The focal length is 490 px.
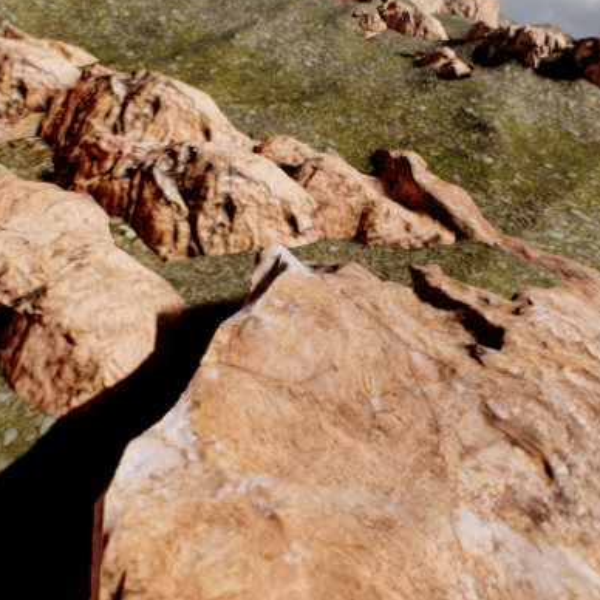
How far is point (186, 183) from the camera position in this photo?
123ft

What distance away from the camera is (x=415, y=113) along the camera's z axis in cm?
5771

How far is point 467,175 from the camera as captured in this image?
1835 inches

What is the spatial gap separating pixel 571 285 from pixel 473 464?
2209 centimetres

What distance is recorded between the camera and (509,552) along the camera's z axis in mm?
14902

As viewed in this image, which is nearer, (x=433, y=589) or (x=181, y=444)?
(x=433, y=589)

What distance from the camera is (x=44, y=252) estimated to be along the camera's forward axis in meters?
31.5

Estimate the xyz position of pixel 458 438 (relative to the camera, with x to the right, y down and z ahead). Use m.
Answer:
(5.89, 4.97, 18.38)

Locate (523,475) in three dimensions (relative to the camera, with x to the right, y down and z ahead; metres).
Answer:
(7.66, 5.89, 16.96)

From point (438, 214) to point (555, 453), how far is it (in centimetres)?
2579

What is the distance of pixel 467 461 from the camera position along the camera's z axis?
1760 centimetres

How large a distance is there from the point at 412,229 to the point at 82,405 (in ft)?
81.0

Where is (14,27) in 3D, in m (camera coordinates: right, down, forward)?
(-35.66, -34.69, 63.28)

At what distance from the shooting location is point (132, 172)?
3784cm

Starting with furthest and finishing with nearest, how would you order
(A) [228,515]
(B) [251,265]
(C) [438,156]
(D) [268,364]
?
(C) [438,156] → (B) [251,265] → (D) [268,364] → (A) [228,515]

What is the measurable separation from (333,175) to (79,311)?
22.9 metres

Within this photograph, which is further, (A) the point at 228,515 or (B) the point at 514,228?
(B) the point at 514,228

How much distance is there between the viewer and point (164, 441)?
1663 cm

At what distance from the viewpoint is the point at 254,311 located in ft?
76.6

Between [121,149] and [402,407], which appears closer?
[402,407]

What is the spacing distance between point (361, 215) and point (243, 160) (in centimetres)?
1023

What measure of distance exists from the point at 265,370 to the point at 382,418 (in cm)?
511

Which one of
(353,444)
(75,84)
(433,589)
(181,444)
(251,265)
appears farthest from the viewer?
(75,84)
